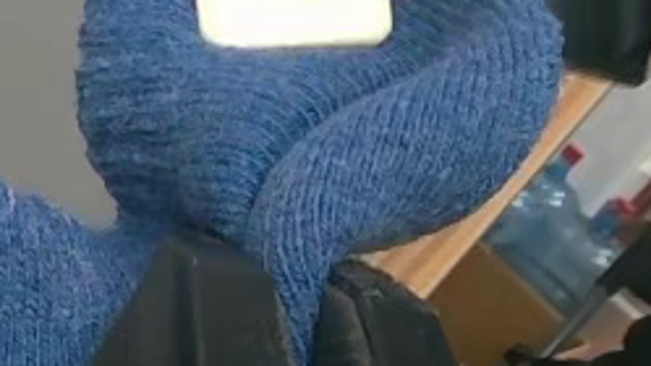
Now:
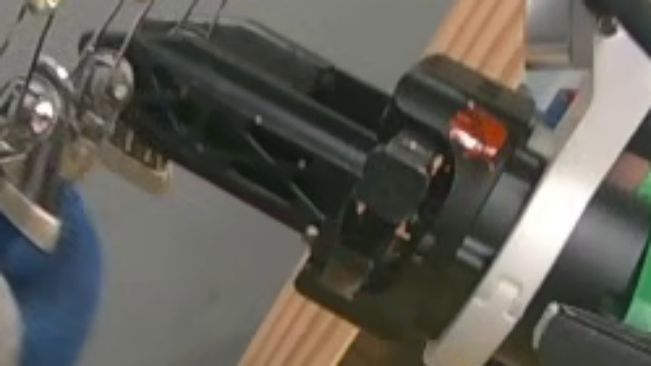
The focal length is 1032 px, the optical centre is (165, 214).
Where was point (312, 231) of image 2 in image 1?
moved
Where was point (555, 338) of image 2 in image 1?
on the gripper
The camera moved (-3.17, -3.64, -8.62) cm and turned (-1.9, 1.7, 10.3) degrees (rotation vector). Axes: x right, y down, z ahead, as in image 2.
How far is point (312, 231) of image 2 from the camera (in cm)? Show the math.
Match in image 1: it moved, so can't triangulate
Depth: about 20.2 cm
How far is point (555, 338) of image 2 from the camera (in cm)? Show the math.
Match in image 1: it moves with the camera, so can't triangulate
Depth: about 10.5 cm
